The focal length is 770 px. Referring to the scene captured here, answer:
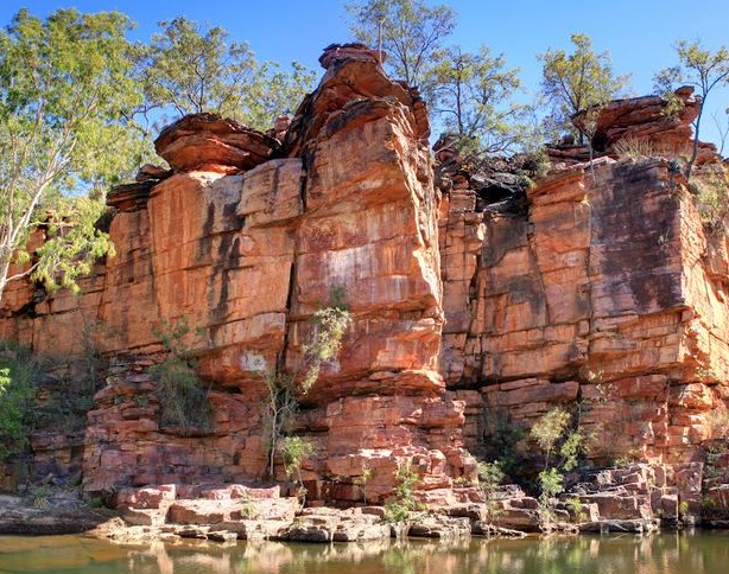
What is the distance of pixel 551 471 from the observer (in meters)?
23.9

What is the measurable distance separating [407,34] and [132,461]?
25.0 m

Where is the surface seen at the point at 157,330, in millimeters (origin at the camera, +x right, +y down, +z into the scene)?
(-7502, 1570, 27993)

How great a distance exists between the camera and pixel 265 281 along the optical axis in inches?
1042

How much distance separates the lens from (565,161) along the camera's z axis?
110 ft

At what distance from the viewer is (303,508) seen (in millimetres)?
22571

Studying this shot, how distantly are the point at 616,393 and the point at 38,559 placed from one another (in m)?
19.5

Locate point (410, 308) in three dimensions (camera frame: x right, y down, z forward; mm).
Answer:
(1509, 725, 25506)

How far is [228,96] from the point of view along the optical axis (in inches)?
1545

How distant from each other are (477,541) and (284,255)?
11.7m

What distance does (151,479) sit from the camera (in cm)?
2342

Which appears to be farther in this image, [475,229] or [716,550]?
[475,229]

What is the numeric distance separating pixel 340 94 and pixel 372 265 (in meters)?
6.76

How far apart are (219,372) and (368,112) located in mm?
10256

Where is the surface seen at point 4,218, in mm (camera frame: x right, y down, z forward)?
(-11570, -2191, 24879)

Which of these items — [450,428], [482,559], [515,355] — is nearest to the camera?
[482,559]

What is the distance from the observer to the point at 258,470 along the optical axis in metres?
24.9

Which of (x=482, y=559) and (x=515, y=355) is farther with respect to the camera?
(x=515, y=355)

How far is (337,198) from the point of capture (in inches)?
1025

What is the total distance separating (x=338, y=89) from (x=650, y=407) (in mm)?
15724

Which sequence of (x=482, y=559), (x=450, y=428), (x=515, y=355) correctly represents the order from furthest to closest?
(x=515, y=355)
(x=450, y=428)
(x=482, y=559)

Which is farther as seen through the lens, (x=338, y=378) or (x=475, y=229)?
(x=475, y=229)

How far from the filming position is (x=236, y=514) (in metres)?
20.3
